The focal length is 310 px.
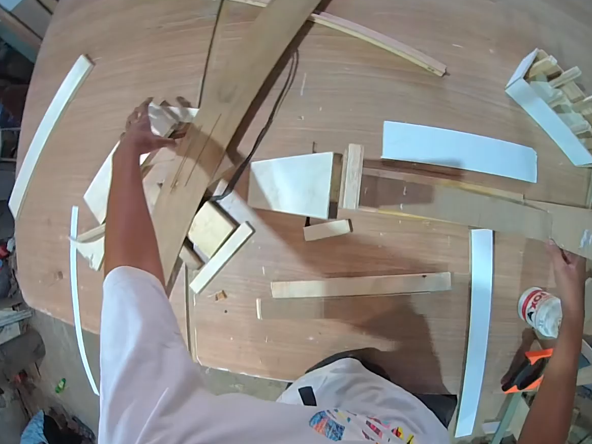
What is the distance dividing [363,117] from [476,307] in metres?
0.44

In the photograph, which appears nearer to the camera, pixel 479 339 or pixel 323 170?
pixel 323 170

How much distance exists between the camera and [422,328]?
58.1cm

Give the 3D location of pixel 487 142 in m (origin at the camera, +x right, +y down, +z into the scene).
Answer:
(0.380, -0.170, 0.533)

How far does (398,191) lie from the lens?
0.47 meters

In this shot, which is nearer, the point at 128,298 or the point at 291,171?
the point at 128,298

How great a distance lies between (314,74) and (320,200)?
1.052 feet

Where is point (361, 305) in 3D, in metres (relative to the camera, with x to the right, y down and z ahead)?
(0.128, 0.166, 0.596)

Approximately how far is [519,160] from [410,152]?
248mm

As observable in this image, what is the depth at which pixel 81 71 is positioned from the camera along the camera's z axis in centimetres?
66.2

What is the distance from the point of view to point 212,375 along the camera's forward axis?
157.0cm

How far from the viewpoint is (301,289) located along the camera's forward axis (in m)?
0.61

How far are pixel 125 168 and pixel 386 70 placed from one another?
0.51 meters

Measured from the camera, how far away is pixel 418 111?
55.4 centimetres

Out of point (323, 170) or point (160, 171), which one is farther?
point (160, 171)

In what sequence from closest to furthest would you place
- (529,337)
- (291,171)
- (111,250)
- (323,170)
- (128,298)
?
(128,298) → (111,250) → (323,170) → (291,171) → (529,337)

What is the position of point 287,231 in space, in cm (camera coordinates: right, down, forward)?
(-1.6, 1.9, 61.5)

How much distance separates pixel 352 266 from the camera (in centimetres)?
59.7

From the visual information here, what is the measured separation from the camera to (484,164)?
1.777 feet

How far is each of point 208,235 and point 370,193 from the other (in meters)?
0.34

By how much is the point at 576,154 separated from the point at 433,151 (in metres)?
0.35

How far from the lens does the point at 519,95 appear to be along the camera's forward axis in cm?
49.0

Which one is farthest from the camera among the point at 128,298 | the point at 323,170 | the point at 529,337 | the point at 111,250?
the point at 529,337
